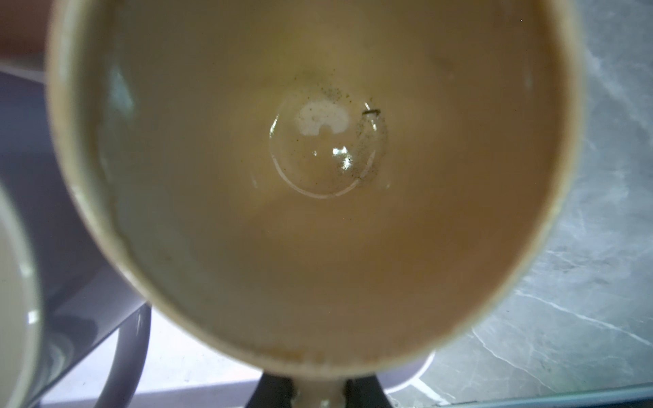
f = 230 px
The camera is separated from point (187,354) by 142 mm.
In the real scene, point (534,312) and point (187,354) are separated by 225 mm, point to point.
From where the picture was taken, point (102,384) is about 143 mm away.
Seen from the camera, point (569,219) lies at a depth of 142 mm.
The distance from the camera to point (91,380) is 142 mm.
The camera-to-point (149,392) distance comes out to 144 mm.
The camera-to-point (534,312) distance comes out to 152 mm.
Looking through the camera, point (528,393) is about 162 mm away.
